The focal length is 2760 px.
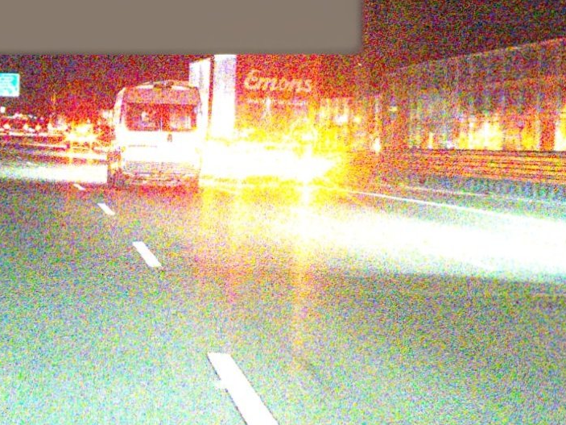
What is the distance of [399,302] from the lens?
24.1 metres

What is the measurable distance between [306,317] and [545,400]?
6.73m

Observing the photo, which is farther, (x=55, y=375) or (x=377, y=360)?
(x=377, y=360)

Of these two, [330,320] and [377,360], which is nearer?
[377,360]

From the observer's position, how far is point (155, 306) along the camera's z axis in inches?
914

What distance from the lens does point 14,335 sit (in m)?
19.9

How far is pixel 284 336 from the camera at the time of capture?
66.1 feet

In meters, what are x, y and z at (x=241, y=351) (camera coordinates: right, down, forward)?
(-0.28, 0.93, 18.66)

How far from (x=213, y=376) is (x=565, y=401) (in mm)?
2372

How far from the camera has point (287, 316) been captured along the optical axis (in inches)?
874

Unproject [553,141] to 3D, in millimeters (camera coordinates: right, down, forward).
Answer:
(7349, -1928, 75346)

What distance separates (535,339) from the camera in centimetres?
2024

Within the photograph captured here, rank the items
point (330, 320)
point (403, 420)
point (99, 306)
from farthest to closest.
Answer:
point (99, 306), point (330, 320), point (403, 420)

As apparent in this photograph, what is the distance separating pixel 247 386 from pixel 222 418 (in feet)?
5.77

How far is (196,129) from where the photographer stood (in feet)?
210

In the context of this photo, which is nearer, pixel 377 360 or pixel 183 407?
pixel 183 407

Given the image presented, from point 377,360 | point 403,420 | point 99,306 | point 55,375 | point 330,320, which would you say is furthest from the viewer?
point 99,306

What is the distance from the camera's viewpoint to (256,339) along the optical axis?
1960cm

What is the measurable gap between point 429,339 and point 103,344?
241 cm

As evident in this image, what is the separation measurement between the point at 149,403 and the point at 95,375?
1707mm

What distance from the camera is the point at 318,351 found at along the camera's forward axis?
1881cm

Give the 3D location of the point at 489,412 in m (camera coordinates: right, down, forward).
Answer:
(1.11, 1.07, 14.90)

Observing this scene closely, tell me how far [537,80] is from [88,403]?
208 feet
